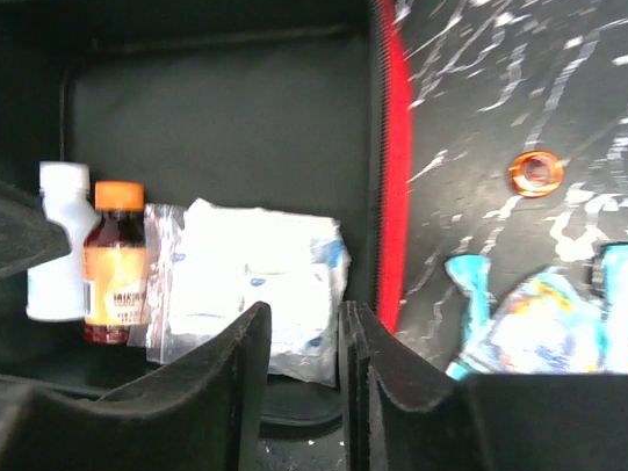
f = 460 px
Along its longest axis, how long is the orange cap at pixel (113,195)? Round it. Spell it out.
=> Three centimetres.
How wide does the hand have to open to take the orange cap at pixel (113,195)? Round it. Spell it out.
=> Two centimetres.
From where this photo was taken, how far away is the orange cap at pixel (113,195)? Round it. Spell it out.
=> Twenty-eight centimetres.
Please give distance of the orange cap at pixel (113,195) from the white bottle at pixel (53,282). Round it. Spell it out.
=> Seven centimetres.
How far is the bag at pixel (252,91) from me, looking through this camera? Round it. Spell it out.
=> Twenty-nine centimetres.
